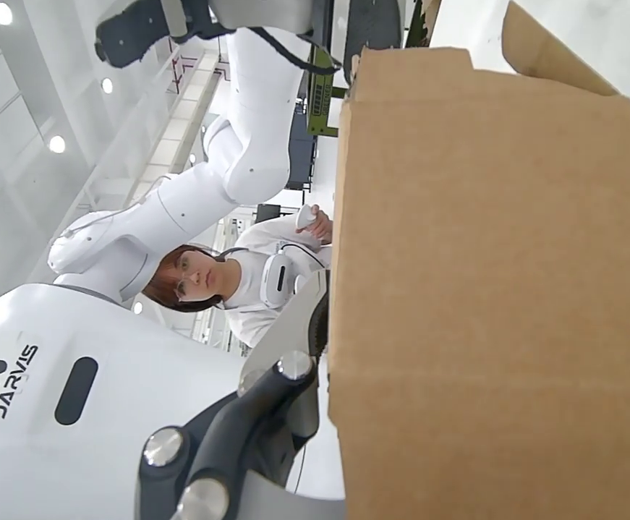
* **the spot at pixel (x=549, y=345) or the spot at pixel (x=199, y=56) nearer camera:** spot at pixel (x=549, y=345)
* **the spot at pixel (x=563, y=422) observed depth (centimeters):** 4.6
* **the spot at pixel (x=199, y=56) to the spot at pixel (x=555, y=117) dist (centimeters):** 775.9
* **line length the spot at pixel (x=563, y=422) to the spot at pixel (x=148, y=84) (centimeters):** 730.8
